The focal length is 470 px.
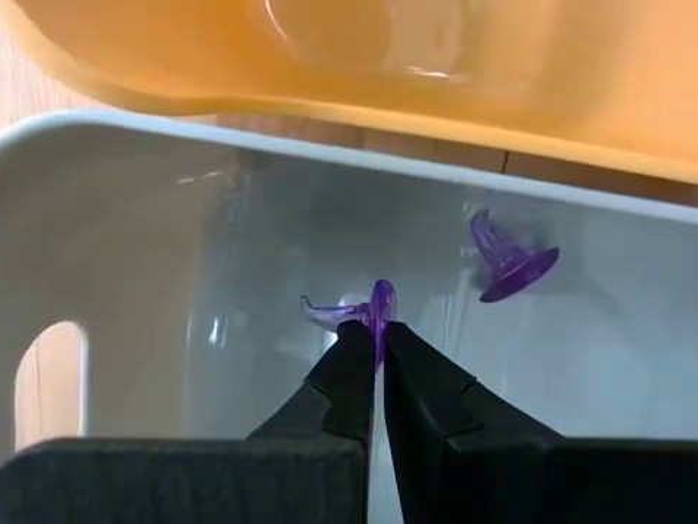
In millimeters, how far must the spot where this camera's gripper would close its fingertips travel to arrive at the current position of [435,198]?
49

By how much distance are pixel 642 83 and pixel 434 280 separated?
0.075 meters

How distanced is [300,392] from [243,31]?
0.314ft

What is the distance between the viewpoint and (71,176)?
77 mm

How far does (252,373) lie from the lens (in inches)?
6.05

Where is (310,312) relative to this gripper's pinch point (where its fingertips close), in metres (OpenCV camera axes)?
(-0.019, -0.004, 0.037)

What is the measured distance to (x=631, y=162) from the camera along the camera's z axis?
0.260ft

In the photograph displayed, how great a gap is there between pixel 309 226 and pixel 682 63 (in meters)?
0.108

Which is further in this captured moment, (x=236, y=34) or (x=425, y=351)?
(x=236, y=34)

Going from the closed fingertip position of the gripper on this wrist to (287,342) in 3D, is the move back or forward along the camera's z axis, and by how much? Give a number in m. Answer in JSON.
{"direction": "forward", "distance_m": 0.041}

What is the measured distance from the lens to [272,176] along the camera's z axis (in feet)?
0.451

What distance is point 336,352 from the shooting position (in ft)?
0.280

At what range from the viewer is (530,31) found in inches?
4.83

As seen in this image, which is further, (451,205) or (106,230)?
(451,205)

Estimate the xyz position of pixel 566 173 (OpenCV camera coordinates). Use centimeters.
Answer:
(5.9, -2.4, 13.0)

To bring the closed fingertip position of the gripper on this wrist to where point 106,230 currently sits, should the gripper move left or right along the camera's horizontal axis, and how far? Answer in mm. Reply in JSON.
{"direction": "left", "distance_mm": 59}

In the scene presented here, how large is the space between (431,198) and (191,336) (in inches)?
3.43

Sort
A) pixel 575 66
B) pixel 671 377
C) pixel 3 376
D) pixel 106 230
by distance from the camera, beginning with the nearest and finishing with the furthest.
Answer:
pixel 3 376, pixel 106 230, pixel 575 66, pixel 671 377

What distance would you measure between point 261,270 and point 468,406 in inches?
3.62

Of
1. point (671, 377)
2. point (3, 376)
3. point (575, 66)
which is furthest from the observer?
point (671, 377)

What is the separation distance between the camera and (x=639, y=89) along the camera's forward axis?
0.125 meters

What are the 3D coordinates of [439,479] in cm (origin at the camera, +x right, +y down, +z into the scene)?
(1.2, 2.9, 6.2)

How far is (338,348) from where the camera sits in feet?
0.288

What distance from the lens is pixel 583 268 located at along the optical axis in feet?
0.452

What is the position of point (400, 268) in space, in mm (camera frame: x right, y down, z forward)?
(15, 2, 141)

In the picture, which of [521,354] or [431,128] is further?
[521,354]

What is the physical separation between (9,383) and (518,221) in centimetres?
12.6
